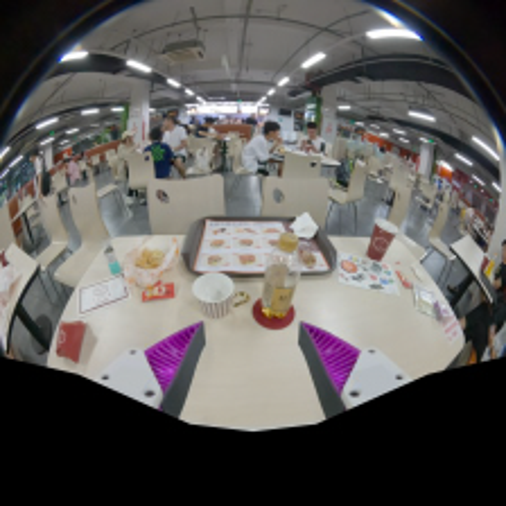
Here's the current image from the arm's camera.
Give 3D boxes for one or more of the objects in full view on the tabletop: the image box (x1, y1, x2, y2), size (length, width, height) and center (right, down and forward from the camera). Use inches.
striped white mug: [192, 273, 235, 319], [3.3, 3.2, 2.2], [-3.1, 3.5, 15.4] in

